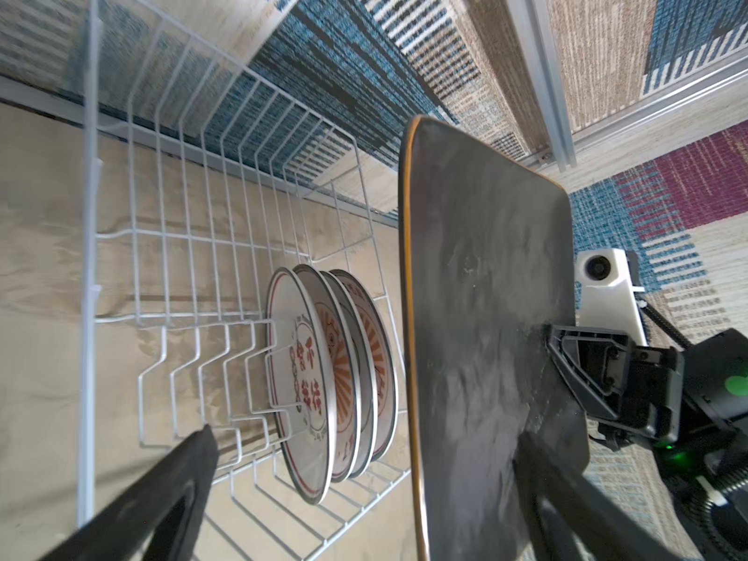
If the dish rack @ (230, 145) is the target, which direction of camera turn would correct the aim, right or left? left
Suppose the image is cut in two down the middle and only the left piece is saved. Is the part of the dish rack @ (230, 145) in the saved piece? yes
